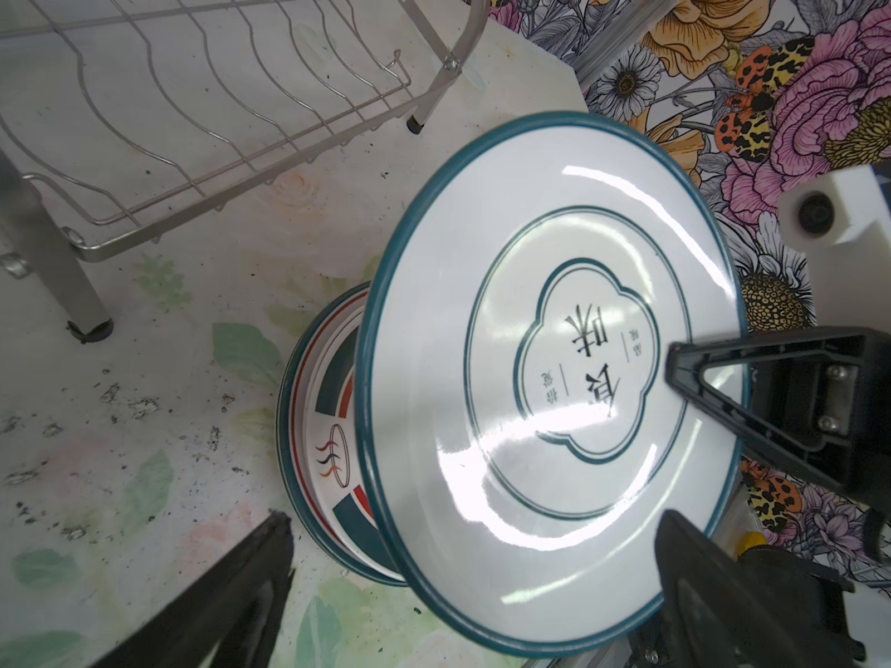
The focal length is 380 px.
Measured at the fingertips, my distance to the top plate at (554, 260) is 3.8 inches.
